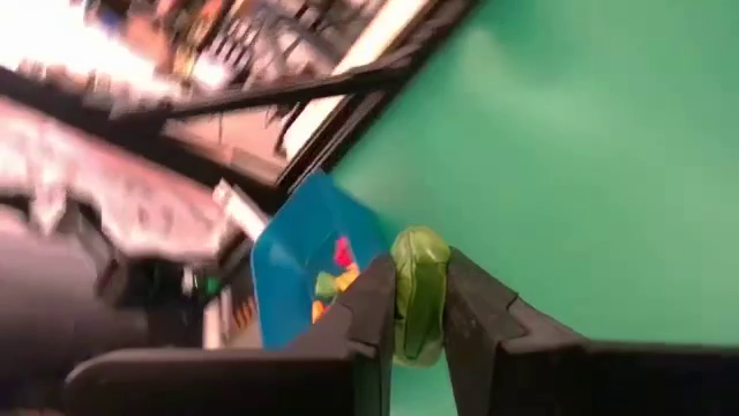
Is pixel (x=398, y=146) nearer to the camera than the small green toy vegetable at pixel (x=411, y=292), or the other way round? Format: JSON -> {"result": "small green toy vegetable at pixel (x=411, y=292)"}
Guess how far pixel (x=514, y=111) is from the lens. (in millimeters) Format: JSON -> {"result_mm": 320}
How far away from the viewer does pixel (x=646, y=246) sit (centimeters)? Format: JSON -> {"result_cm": 21.3}
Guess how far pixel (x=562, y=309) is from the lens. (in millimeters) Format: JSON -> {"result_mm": 235}
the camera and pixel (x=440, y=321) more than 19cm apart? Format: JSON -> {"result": false}
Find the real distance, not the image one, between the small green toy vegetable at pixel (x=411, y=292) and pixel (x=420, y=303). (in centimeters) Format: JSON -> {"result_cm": 0.3}
